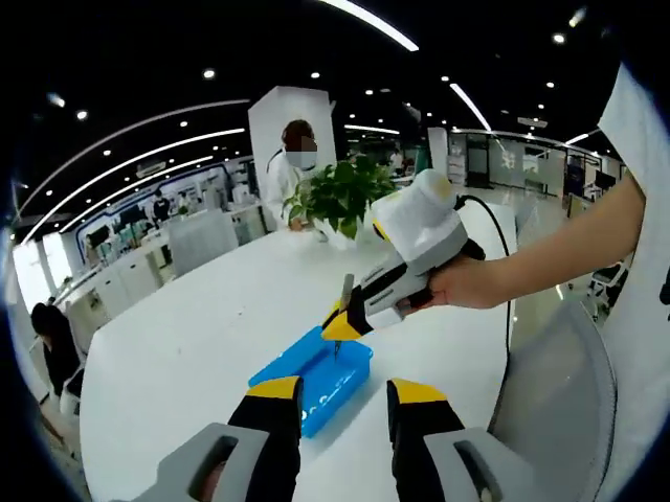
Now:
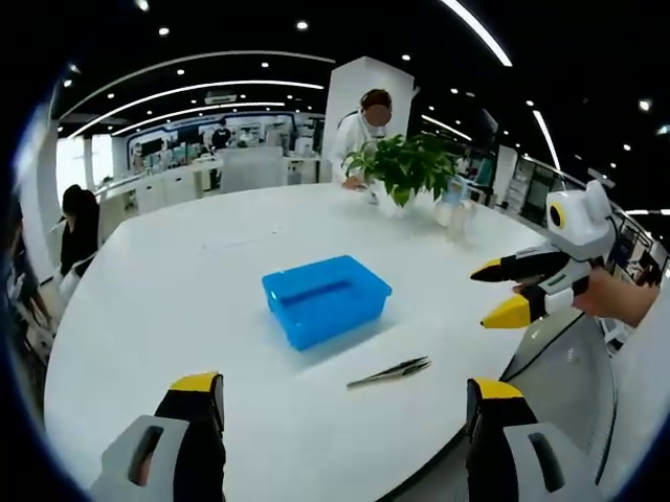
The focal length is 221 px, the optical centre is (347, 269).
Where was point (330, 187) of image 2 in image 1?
[278, 236]
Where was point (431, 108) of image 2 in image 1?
[352, 116]
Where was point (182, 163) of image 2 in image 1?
[132, 246]
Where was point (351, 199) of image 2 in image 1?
[301, 242]
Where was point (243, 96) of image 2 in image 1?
[171, 161]
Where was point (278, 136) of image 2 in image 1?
[215, 192]
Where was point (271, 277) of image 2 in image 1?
[256, 373]
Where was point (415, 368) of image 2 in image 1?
hidden
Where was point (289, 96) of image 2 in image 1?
[215, 147]
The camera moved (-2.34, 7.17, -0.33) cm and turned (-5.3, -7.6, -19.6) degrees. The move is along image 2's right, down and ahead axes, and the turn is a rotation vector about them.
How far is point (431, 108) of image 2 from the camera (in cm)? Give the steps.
Same point in image 1: (352, 116)
Lens distortion: too large to triangulate
Depth by eye ~ 347.3 cm
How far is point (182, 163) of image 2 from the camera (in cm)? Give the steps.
Same point in image 1: (132, 246)
Lens distortion: too large to triangulate
Depth by eye ~ 311.6 cm
